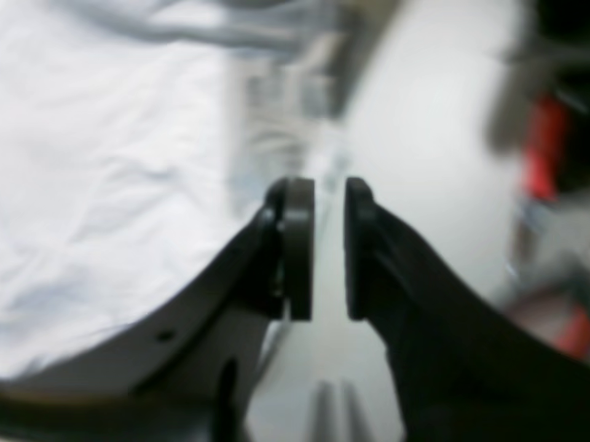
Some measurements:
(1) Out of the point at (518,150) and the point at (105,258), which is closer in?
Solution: the point at (518,150)
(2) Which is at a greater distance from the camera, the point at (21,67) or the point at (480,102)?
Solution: the point at (21,67)
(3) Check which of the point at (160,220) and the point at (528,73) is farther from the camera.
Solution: the point at (160,220)
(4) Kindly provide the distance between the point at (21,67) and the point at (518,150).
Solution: 0.556 m
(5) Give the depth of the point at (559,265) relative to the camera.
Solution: 0.201 m
